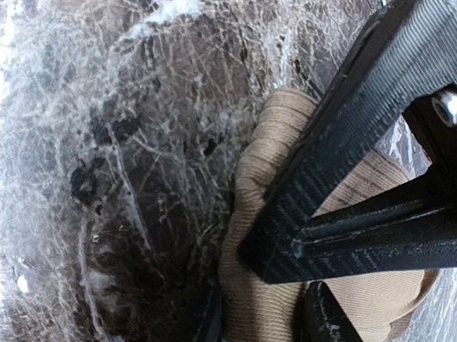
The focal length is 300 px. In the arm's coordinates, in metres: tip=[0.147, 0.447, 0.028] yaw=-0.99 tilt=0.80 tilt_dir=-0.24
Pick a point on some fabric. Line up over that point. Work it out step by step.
Fabric: at (378, 301)
Where the gripper would land: (262, 295)
Gap right in the picture ≈ 0.079 m
Gap up in the picture ≈ -0.031 m
Picture right, in the arm's axes = (cos(yaw), sin(yaw)) = (cos(-0.99), sin(-0.99)) = (0.549, -0.836)
Picture up, in the arm's axes = (-sin(yaw), cos(yaw)) = (0.836, 0.549)
Move = gap right × picture right + gap up × picture up = 0.079 × (0.549, -0.836) + (-0.031) × (0.836, 0.549) = (0.017, -0.083) m
Goal = tip + move = (0.147, 0.447) + (0.017, -0.083) = (0.164, 0.364) m
Length of the move = √(0.017² + (-0.083)²) = 0.085 m
Lined up already (within 0.02 m)? 0.085 ≥ 0.02, so no
